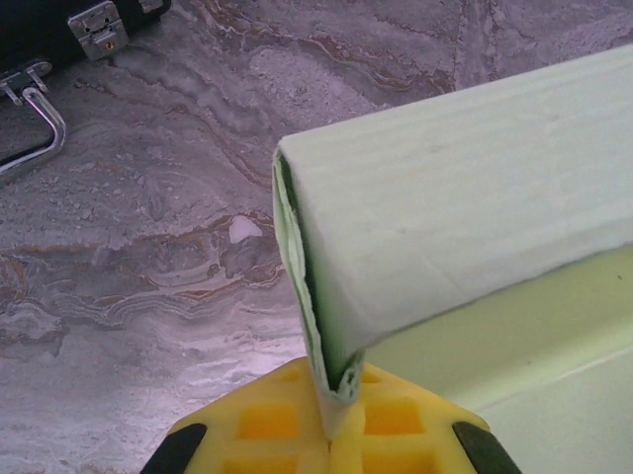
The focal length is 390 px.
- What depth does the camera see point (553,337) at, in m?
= 0.135
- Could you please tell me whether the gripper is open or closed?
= Closed on a card edge
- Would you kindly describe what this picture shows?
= Yellow gripper fingers are pinching the edge of a pale green card object above a grey marbled surface, with part of a black case with metal fittings in the top left corner.
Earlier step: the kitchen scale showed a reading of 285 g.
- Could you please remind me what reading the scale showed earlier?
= 285 g
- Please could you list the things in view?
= Yellow gripper fingers, pale green card object, black case with metal fittings, marbled surface
